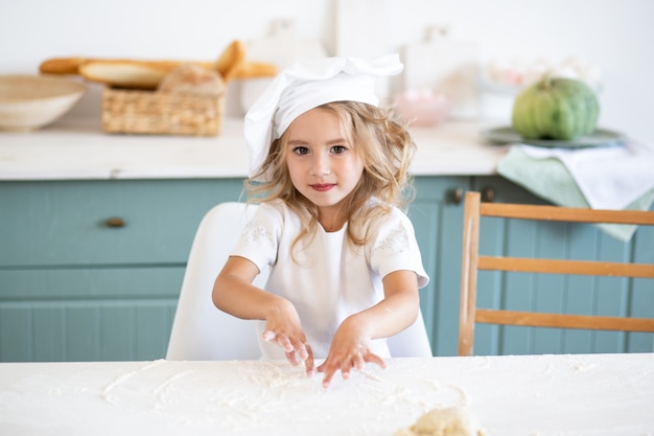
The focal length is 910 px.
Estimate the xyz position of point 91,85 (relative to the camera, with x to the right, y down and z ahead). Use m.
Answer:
(-0.67, -0.38, 2.59)

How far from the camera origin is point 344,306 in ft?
4.66

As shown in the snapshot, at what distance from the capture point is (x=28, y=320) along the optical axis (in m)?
2.10

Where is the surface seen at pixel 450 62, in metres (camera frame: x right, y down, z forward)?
(0.37, -0.46, 2.69)

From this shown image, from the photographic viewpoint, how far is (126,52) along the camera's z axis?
2.60 metres

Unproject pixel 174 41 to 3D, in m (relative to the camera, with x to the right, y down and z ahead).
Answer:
(-0.44, -0.51, 2.61)

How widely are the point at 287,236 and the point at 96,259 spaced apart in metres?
0.81

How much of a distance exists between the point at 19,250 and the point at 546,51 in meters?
1.62

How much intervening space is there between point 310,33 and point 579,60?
774 millimetres

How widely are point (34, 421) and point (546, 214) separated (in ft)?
2.74

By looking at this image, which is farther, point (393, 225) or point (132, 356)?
point (132, 356)

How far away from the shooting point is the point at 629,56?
109 inches

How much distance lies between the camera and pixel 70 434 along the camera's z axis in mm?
946

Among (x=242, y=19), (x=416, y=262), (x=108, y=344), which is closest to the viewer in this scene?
(x=416, y=262)

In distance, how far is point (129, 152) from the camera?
7.06 feet

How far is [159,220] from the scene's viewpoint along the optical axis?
2.08 m

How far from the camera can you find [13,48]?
2559 mm

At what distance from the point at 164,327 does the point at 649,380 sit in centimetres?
127

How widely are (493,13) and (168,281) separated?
4.24ft

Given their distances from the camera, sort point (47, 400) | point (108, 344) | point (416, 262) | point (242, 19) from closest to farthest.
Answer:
point (47, 400) → point (416, 262) → point (108, 344) → point (242, 19)

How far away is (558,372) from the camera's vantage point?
113cm

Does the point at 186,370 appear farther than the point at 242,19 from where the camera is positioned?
No

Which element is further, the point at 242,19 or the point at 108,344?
the point at 242,19
